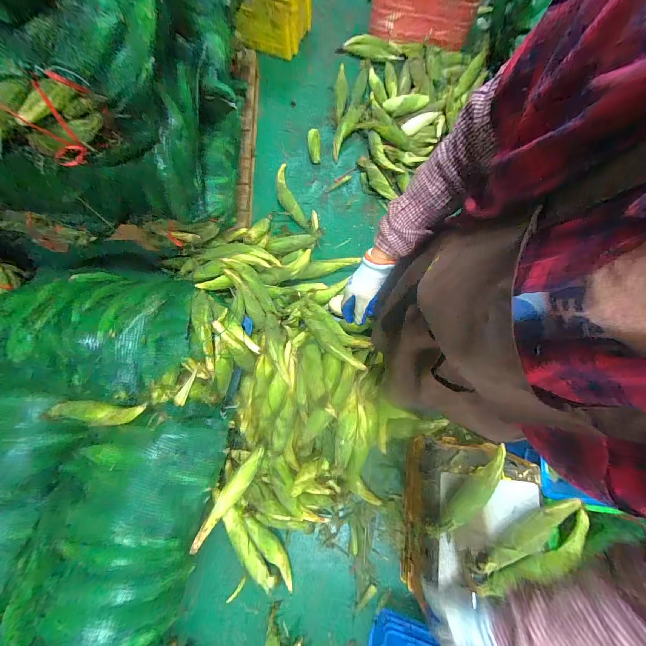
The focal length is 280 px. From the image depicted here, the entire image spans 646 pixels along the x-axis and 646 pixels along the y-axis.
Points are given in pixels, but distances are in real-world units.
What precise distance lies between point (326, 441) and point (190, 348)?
610 mm

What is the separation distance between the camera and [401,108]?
5.326 feet

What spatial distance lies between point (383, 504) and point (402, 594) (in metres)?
0.325

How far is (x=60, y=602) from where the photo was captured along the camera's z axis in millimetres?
826

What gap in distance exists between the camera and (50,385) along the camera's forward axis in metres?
0.979

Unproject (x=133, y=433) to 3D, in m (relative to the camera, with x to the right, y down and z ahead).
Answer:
(-0.635, 0.370, 0.949)

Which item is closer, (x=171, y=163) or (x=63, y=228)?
(x=171, y=163)

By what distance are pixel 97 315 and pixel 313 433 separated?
0.886 metres

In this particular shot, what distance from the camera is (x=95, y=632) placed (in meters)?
0.810

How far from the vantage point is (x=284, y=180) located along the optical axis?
154.9 centimetres

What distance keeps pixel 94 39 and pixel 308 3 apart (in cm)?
181.4

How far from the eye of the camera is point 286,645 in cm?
110.9

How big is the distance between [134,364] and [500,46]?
2.358 m

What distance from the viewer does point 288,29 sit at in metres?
1.727

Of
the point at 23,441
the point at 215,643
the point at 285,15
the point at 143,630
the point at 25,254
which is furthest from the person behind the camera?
the point at 285,15

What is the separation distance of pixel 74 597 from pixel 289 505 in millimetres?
676

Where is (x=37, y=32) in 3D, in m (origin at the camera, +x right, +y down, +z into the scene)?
(-0.595, -0.605, 0.591)

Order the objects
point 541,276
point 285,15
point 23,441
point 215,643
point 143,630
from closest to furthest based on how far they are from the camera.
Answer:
point 541,276, point 143,630, point 23,441, point 215,643, point 285,15

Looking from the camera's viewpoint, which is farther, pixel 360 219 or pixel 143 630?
pixel 360 219

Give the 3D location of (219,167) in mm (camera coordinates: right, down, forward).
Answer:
(-433, -651, 1188)

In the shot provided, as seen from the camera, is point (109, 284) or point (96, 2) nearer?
point (96, 2)

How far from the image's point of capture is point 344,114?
1609mm

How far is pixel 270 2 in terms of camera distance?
1.598 m
